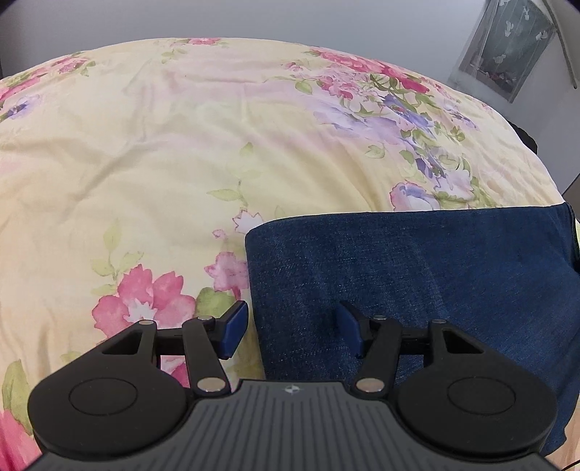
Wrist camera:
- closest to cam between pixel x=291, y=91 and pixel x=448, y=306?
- pixel x=448, y=306
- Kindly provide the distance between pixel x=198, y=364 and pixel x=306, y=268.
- 0.116 m
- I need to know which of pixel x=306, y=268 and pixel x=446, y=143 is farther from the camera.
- pixel x=446, y=143
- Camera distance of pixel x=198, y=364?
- 0.069 m
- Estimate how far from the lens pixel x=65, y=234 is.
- 0.160 m
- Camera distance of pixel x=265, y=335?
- 0.146 m
